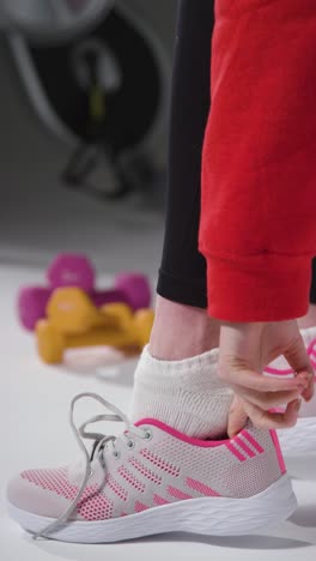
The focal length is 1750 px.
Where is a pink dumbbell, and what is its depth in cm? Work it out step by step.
Location: (84, 281)
Opposite edges: (19, 294), (147, 282)
Size in the image = sqrt((147 - 19)^2 + (294 - 282)^2) = 129 px
Physical size ≈ 17.6 cm
Depth = focal length * physical size / size in the image = 1750 * 17.6 / 129 = 238.8 cm
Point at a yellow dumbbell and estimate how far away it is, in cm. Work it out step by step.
Location: (95, 335)
Opposite edges: (37, 344), (151, 325)
Size in the image = sqrt((151 - 37)^2 + (344 - 325)^2) = 116 px
Physical size ≈ 14.9 cm
Depth = focal length * physical size / size in the image = 1750 * 14.9 / 116 = 224.8 cm
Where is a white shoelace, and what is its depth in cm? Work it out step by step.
Location: (96, 450)
Opposite edges: (44, 536), (116, 408)
Size in the image = sqrt((116 - 44)^2 + (536 - 408)^2) = 147 px
Physical size ≈ 13.7 cm
Depth = focal length * physical size / size in the image = 1750 * 13.7 / 147 = 163.1 cm
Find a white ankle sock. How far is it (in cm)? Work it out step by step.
Location: (182, 394)
Opposite edges: (135, 376), (228, 411)
Size in the image = sqrt((228 - 135)^2 + (411 - 376)^2) = 99 px
Physical size ≈ 9.0 cm
Depth = focal length * physical size / size in the image = 1750 * 9.0 / 99 = 159.1 cm
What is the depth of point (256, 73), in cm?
132.4
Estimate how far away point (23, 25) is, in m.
3.007
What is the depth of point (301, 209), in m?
1.337
